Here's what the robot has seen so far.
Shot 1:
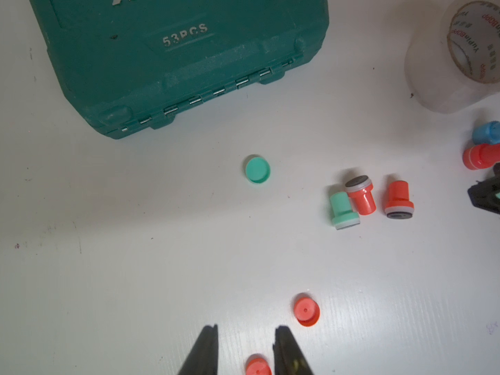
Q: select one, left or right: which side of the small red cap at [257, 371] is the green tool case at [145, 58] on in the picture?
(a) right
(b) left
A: (b)
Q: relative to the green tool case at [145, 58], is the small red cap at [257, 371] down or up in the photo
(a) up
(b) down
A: (b)
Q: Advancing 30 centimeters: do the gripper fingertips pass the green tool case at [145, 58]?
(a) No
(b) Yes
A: (b)
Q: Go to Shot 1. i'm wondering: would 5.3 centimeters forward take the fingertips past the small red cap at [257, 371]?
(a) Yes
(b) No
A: (b)
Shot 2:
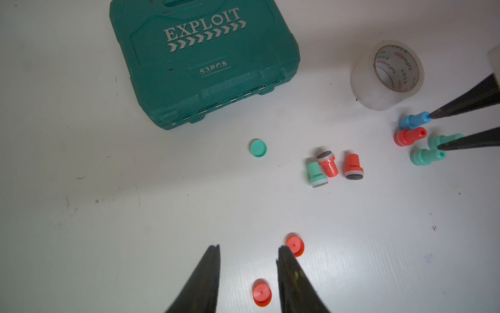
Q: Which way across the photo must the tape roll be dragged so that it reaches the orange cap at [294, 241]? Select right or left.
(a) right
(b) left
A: (b)
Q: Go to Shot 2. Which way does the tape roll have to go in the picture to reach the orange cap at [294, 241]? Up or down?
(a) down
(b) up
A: (a)
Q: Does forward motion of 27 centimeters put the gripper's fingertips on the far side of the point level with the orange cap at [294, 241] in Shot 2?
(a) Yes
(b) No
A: (a)
